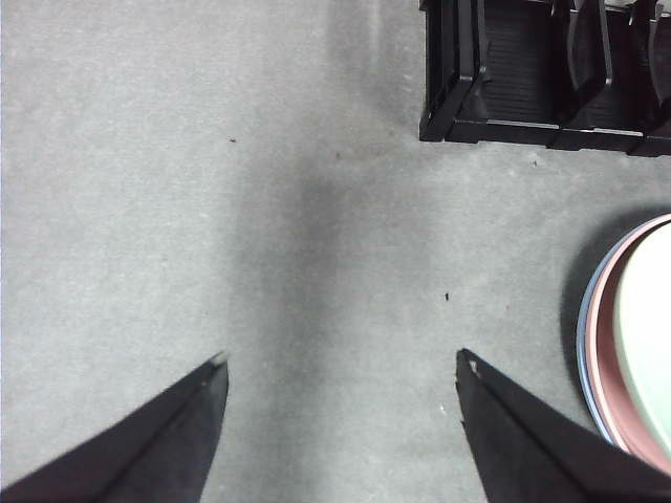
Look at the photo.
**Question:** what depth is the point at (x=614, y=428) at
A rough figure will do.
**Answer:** 295 millimetres

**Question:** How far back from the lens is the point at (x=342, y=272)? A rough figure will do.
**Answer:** 322 millimetres

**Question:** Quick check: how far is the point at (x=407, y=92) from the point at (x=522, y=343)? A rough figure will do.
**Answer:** 198 millimetres

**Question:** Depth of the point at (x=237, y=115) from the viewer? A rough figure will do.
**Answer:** 336 millimetres

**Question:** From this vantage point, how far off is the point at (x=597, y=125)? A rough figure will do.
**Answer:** 337 millimetres

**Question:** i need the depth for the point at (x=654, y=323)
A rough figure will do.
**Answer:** 337 millimetres

